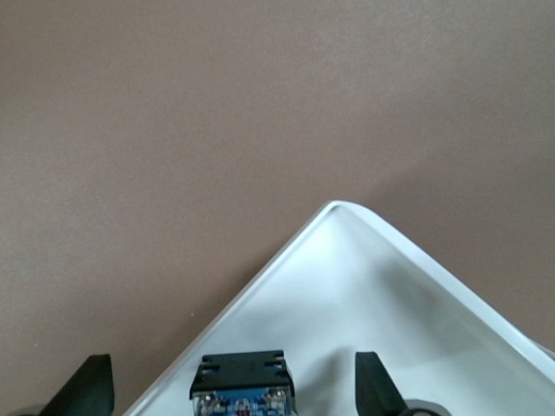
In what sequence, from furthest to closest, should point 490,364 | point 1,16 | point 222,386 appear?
point 1,16, point 490,364, point 222,386

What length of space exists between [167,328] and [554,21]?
0.934 feet

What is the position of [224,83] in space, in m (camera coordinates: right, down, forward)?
(-0.030, -0.070, 0.233)

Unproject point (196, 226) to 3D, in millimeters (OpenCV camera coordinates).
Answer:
(-47, 11, 240)

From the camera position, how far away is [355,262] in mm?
217

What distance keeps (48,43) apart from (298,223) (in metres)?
0.175

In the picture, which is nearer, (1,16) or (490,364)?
(490,364)

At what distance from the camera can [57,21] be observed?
22.6 centimetres

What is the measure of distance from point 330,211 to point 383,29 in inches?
4.27

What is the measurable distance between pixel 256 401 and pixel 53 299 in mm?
163

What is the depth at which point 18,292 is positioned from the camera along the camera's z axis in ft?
0.782

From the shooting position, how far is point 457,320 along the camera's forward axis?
20.4cm

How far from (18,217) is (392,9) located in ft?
0.806

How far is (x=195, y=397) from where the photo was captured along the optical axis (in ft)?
0.453

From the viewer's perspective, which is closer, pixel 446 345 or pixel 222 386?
pixel 222 386

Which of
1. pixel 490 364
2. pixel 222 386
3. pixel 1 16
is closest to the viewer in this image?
pixel 222 386

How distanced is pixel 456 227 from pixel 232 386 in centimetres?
16.9

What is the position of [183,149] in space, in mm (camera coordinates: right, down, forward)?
(-54, -33, 236)

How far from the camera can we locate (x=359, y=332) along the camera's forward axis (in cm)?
21.5

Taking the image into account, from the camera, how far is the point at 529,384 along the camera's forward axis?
185mm

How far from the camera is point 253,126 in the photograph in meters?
0.236

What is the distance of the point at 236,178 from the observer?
23.8cm
